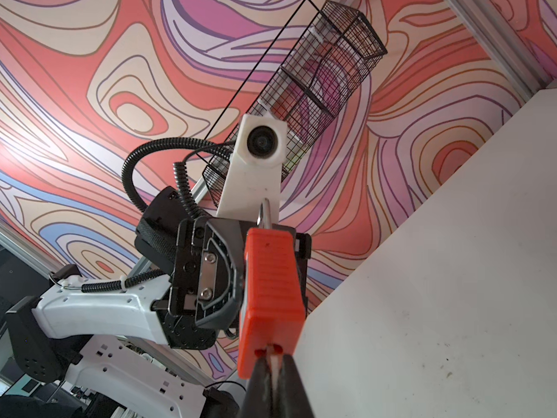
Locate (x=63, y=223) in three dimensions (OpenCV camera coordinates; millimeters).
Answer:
(-544, 34, 707)

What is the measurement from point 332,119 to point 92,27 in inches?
20.36

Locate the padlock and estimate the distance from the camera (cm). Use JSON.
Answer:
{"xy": [270, 294], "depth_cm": 10.1}

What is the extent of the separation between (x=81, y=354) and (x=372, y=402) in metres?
0.405

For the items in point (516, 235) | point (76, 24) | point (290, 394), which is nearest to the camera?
point (290, 394)

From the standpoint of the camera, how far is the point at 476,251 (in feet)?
1.370

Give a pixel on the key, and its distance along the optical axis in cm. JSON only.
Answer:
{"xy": [276, 366], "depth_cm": 9.0}

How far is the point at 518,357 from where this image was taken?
29.6cm

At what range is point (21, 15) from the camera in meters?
0.567

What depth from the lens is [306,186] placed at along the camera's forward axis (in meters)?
0.668

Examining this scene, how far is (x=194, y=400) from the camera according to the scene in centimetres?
43.6

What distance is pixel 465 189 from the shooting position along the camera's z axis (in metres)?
0.523

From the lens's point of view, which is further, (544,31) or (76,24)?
(76,24)

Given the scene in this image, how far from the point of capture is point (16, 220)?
0.709m

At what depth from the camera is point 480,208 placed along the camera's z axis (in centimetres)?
46.5

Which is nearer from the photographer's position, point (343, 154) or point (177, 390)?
point (177, 390)

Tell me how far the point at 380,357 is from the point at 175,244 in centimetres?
34.6

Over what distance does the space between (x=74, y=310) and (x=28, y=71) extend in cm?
55.3

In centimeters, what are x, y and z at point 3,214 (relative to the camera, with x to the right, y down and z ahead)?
(-70.0, 1.3, 70.5)
